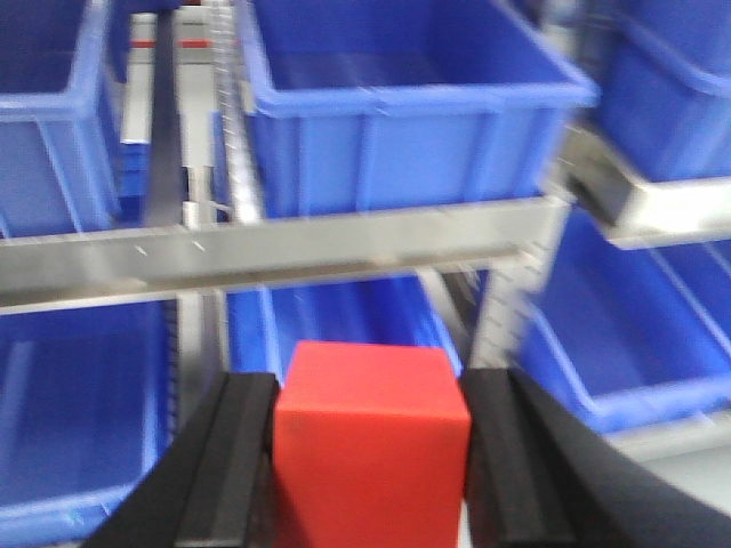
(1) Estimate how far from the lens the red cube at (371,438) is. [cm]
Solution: 9.2 centimetres
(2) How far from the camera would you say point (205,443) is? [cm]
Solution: 8.6 centimetres
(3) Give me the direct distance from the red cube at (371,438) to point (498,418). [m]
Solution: 0.021 metres
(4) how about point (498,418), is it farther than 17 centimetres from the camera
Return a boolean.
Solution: false
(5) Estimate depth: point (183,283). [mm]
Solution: 615 millimetres
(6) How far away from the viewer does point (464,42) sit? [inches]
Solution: 34.1 inches
